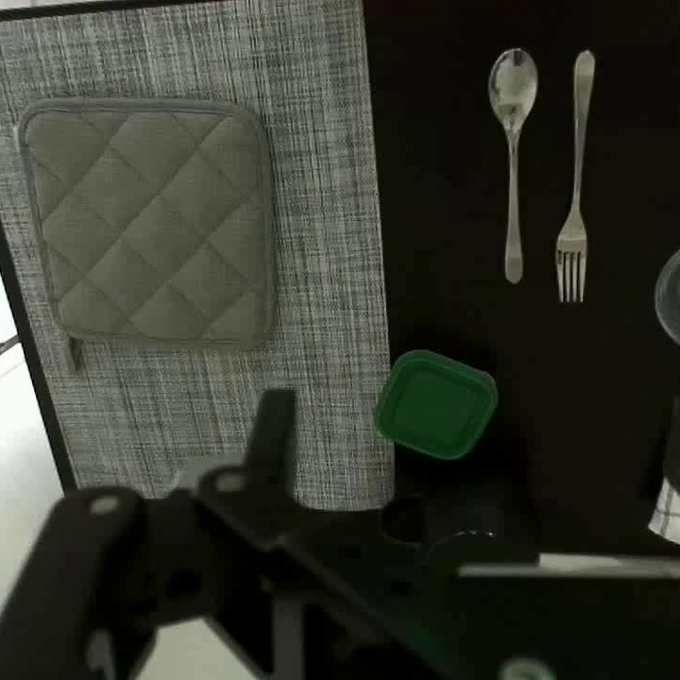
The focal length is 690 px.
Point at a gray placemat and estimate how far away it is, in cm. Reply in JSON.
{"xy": [154, 407], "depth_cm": 66.3}
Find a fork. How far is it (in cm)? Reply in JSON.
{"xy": [569, 242], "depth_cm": 53.3}
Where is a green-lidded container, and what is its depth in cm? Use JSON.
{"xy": [435, 407], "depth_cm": 57.6}
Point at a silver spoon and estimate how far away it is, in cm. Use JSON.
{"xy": [516, 74], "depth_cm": 48.8}
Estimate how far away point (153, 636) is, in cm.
11.3
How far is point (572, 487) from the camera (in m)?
0.628
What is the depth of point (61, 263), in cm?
60.2
